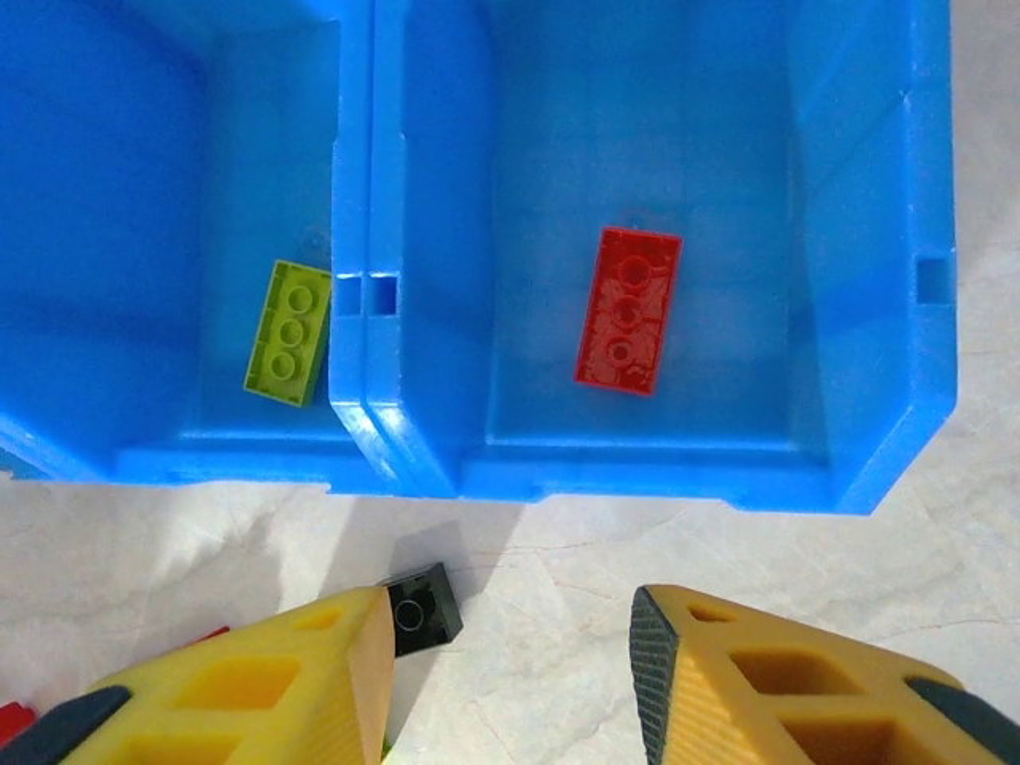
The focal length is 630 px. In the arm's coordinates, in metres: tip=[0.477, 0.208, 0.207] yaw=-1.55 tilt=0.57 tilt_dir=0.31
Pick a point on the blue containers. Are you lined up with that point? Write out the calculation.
Blue containers: pixel (638, 478)
Where the gripper would land: (587, 500)
Error right in the image ≈ 0.021 m
Error up in the image ≈ 0.014 m
Image right, in the arm's axes = (cos(yaw), sin(yaw)) = (cos(-1.55), sin(-1.55)) = (0.021, -1.000)
Image up, in the arm's axes = (-sin(yaw), cos(yaw)) = (1.000, 0.021)
Move = error right × image right + error up × image up = 0.021 × (0.021, -1.000) + 0.014 × (1.000, 0.021) = (0.014, -0.021) m
Target = tip + move = (0.477, 0.208) + (0.014, -0.021) = (0.491, 0.187) m
Length of the move = √(0.014² + (-0.021)²) = 0.025 m
Lined up (within 0.02 m)? 0.025 ≥ 0.02, so no
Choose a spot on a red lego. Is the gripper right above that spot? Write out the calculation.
Red lego: pixel (628, 309)
Where the gripper would land: (587, 500)
Error right in the image ≈ 0.020 m
Error up in the image ≈ 0.080 m
Image right, in the arm's axes = (cos(yaw), sin(yaw)) = (cos(-1.55), sin(-1.55)) = (0.021, -1.000)
Image up, in the arm's axes = (-sin(yaw), cos(yaw)) = (1.000, 0.021)
Move = error right × image right + error up × image up = 0.020 × (0.021, -1.000) + 0.080 × (1.000, 0.021) = (0.080, -0.018) m
Target = tip + move = (0.477, 0.208) + (0.080, -0.018) = (0.557, 0.190) m
Length of the move = √(0.080² + (-0.018)²) = 0.082 m
Lined up (within 0.02 m)? 0.082 ≥ 0.02, so no
